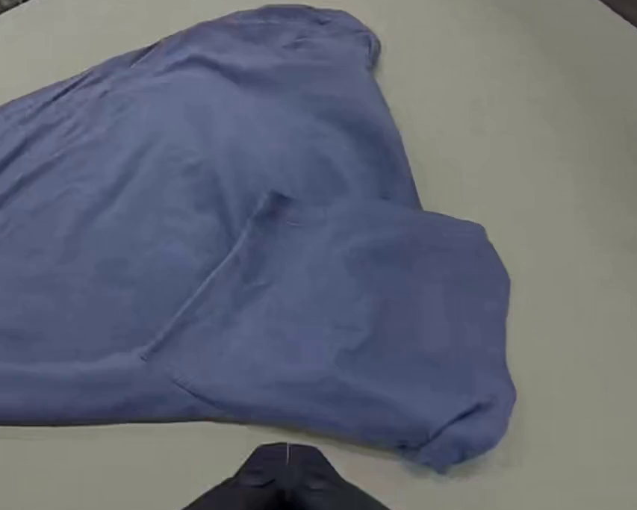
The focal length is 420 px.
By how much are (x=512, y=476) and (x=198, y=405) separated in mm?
183

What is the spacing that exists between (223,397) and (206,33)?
446 mm

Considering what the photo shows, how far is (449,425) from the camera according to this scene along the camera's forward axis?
0.21 meters

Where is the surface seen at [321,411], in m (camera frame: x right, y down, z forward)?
(0.002, 0.085, 0.222)

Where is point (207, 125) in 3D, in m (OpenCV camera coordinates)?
(-0.104, -0.124, 0.382)

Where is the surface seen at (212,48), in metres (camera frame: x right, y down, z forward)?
(-0.123, -0.249, 0.461)

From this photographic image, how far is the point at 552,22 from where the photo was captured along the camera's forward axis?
19.78 inches

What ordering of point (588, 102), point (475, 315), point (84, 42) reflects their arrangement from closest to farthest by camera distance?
point (475, 315)
point (588, 102)
point (84, 42)

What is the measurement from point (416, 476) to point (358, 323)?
0.311 ft

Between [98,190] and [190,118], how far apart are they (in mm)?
113

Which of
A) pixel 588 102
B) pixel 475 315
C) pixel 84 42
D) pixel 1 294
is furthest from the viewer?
pixel 84 42

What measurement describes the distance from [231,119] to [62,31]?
2.073 feet

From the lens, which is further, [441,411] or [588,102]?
[588,102]

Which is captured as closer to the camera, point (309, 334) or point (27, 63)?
point (309, 334)

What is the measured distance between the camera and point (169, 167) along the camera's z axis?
355 mm

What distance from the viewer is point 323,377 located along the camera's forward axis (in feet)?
0.76

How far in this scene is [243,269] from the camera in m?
0.29

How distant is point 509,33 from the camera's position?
0.48 meters

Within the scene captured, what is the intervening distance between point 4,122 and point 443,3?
0.66 meters

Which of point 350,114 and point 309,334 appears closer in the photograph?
point 309,334

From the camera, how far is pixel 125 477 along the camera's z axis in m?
0.21

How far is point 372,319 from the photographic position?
253 millimetres

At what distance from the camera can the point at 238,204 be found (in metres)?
0.32
